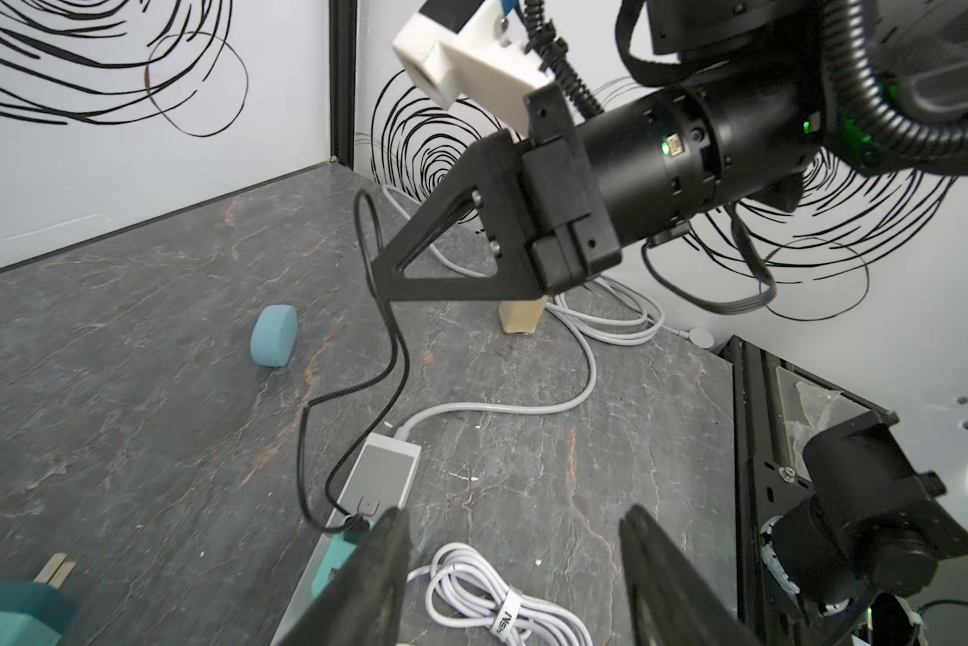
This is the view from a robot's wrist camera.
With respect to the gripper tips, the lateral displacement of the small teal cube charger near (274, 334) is 21cm to the left.
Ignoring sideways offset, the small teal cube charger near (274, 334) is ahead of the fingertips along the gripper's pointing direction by 24cm.
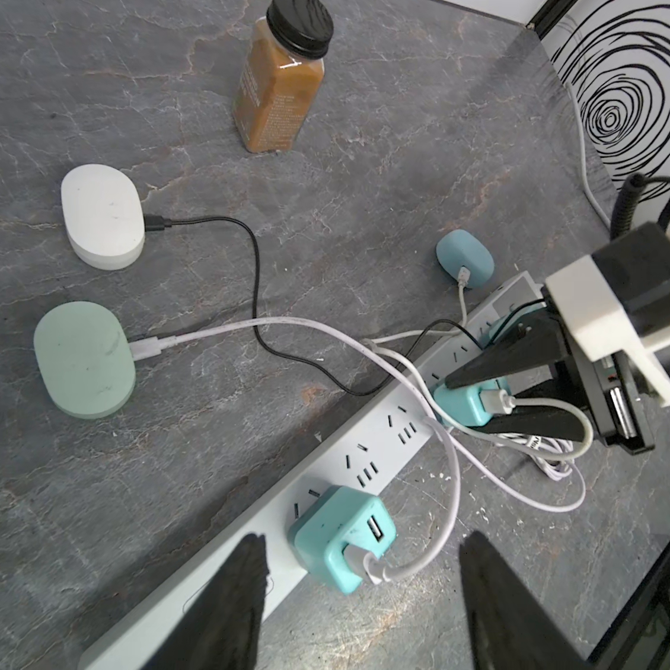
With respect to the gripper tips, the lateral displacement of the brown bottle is 5cm to the left.
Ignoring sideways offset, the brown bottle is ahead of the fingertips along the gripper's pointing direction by 25cm.
